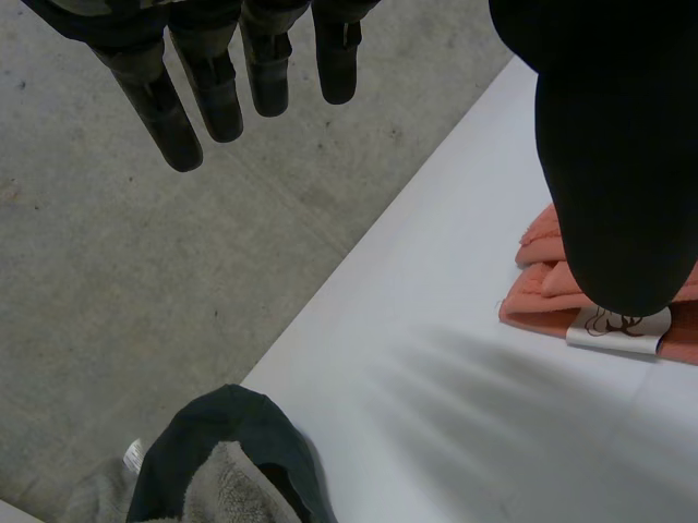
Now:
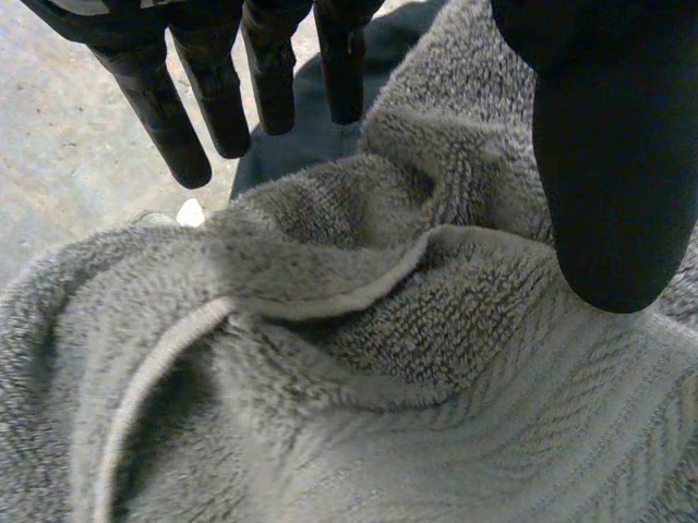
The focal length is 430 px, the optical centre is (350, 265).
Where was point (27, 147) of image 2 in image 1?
[31, 381]
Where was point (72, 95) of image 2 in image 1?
[65, 341]
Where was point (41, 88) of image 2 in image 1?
[44, 340]
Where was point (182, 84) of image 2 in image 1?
[146, 322]
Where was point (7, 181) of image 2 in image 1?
[14, 407]
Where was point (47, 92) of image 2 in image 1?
[48, 341]
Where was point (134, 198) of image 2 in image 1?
[109, 408]
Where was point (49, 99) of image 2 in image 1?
[49, 346]
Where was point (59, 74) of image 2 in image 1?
[57, 328]
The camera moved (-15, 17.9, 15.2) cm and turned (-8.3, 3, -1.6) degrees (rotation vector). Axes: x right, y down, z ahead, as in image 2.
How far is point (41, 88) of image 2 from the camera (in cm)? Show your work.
Match in image 1: (44, 340)
Lens distortion: small
Without the rotation = (44, 340) rotated by (8.3, -3, 1.6) degrees = (12, 270)
Parallax in y = 270 − 88 = 182 px
Pixels from centre = 270 − 265 = 5 px
Depth = (focal length × move down − pixels from centre × move ahead) ÷ parallax = (430 × 17.9 − 5 × 15.2) ÷ 182 = (7697 − 76) ÷ 182 = 7621 ÷ 182 = 41.9 cm
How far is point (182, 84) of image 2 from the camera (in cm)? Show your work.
Match in image 1: (146, 322)
Lens distortion: small
Without the rotation = (146, 322) rotated by (8.3, -3, 1.6) degrees = (119, 254)
Parallax in y = 254 − 84 = 170 px
Pixels from centre = 254 − 265 = -11 px
Depth = (focal length × move down − pixels from centre × move ahead) ÷ parallax = (430 × 17.9 − (-11) × 15.2) ÷ 170 = (7697 − (-167.2)) ÷ 170 = 7864.2 ÷ 170 = 46.3 cm
